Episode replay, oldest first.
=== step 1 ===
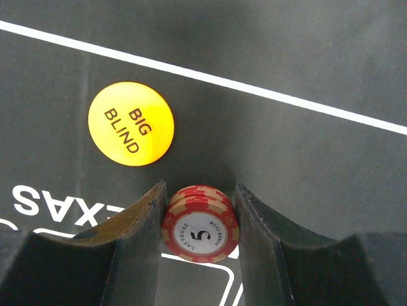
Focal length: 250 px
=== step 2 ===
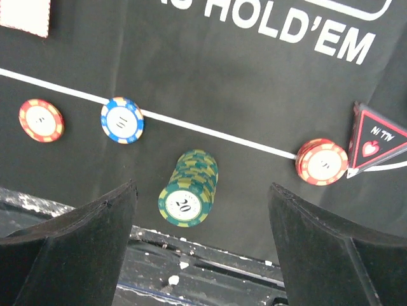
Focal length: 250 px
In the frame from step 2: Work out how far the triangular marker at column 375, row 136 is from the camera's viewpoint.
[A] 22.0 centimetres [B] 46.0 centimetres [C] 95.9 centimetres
A
